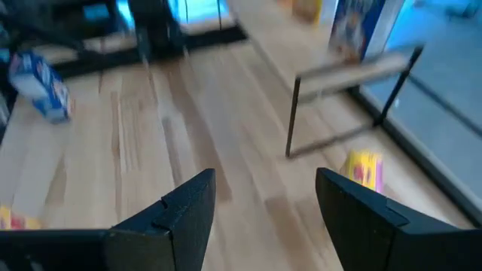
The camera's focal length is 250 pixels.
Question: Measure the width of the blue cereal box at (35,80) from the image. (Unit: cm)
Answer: About 7.8 cm.

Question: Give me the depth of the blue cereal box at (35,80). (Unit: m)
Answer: Somewhere near 0.447 m.

